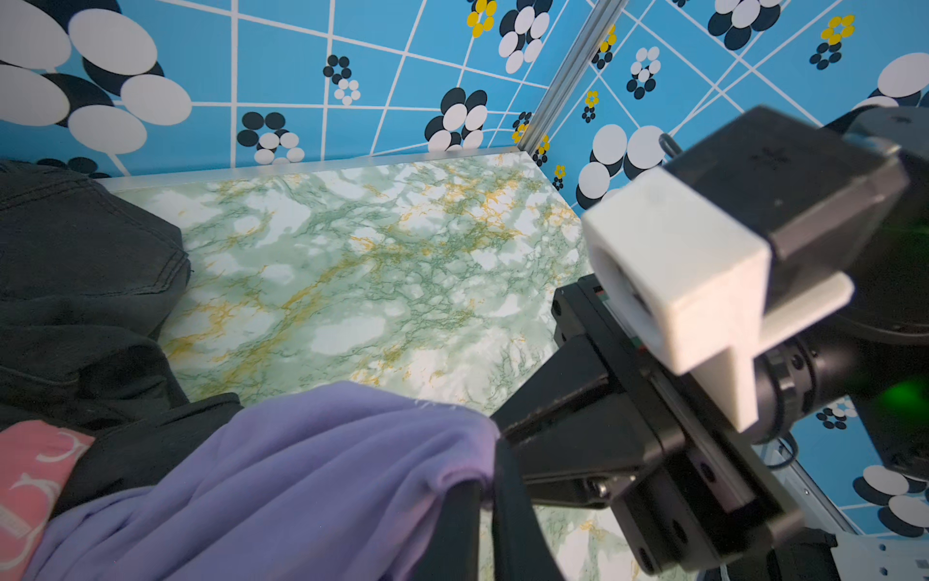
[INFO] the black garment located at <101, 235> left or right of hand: Left.
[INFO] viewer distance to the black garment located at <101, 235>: 28.2 cm.
